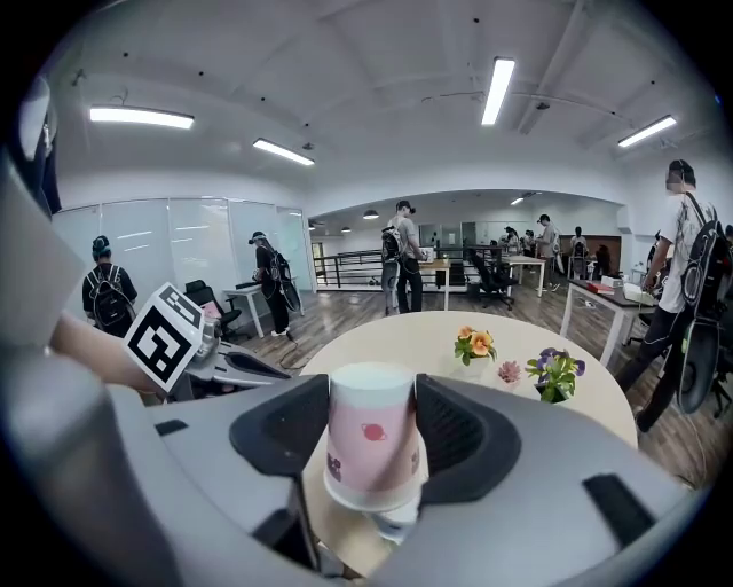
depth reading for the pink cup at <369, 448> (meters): 0.08
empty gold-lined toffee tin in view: 0.
